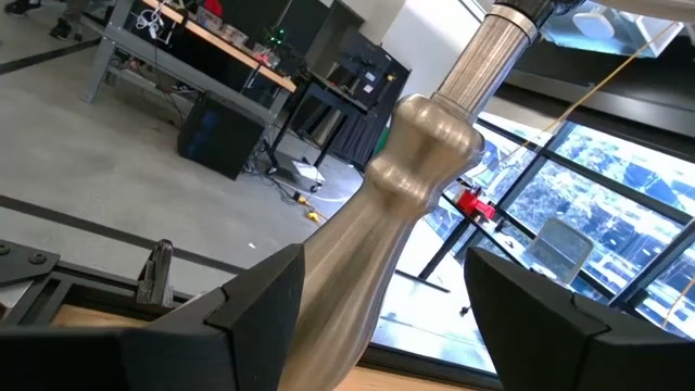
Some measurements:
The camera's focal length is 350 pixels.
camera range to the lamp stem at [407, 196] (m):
0.14
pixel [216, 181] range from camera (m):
2.47
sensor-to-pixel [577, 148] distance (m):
3.84
